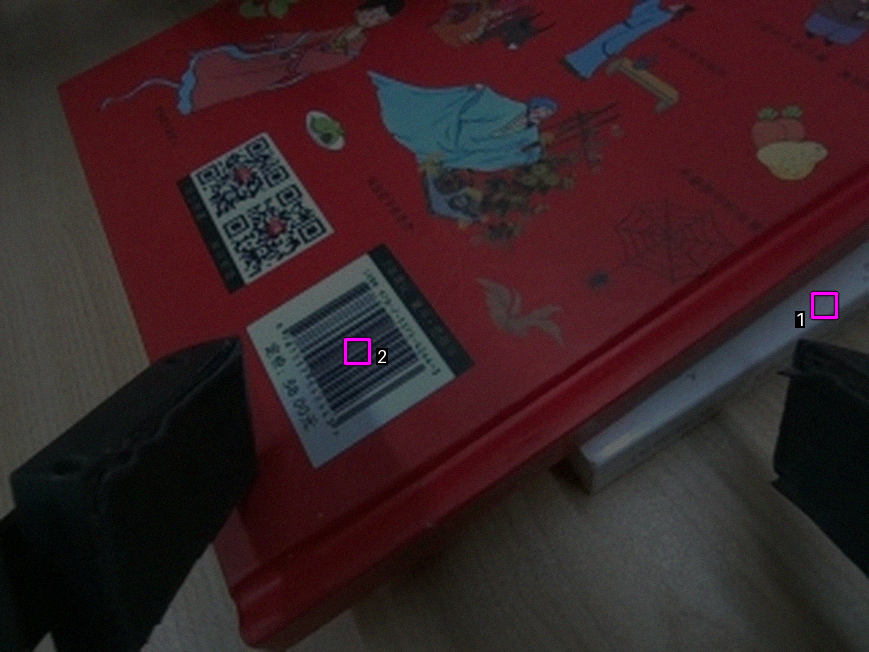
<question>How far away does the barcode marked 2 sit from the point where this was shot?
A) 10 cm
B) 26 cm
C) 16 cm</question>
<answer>A</answer>
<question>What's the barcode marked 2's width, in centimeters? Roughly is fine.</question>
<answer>3 cm</answer>
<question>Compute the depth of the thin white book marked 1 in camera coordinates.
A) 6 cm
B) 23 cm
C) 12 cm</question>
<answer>C</answer>
